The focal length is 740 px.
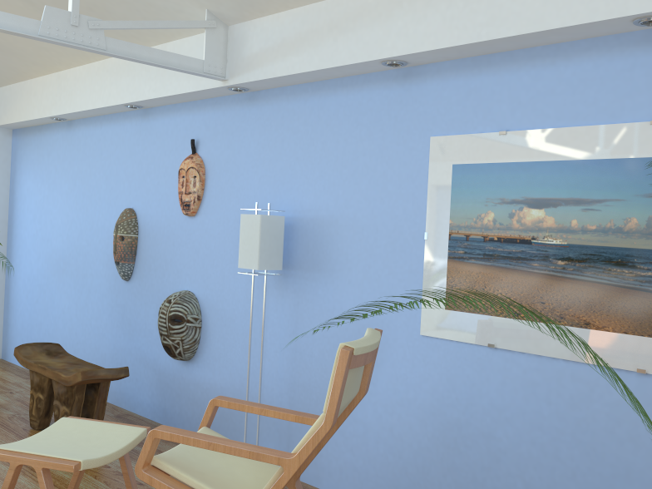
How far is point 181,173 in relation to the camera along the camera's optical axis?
192 inches

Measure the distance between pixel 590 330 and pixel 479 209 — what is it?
71 centimetres

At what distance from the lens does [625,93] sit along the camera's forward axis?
2.85 m

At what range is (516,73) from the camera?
125 inches

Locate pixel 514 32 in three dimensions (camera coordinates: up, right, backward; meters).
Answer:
(0.85, 0.76, -2.97)

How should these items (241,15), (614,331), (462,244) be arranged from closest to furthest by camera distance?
(614,331) → (462,244) → (241,15)

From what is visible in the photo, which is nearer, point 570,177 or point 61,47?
point 570,177

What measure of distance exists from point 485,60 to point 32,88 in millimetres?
4376

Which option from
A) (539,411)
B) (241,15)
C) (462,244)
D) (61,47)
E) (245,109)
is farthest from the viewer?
(61,47)

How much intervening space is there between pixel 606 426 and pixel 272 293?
2.01 metres

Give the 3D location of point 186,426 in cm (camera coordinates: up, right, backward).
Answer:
(-119, -92, -484)

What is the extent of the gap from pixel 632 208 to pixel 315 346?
184cm

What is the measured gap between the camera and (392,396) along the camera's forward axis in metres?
3.63

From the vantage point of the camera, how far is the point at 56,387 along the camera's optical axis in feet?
15.0

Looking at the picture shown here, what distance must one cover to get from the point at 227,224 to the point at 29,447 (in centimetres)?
191

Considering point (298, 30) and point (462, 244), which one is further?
point (298, 30)

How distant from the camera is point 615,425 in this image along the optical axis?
2851mm

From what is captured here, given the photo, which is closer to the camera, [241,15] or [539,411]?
[539,411]

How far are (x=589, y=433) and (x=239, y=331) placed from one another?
2212mm

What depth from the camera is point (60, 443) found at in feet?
10.5

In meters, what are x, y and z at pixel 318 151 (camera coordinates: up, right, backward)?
(0.51, -0.04, -4.03)

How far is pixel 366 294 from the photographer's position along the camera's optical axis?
376 cm

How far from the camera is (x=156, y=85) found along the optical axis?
483 cm
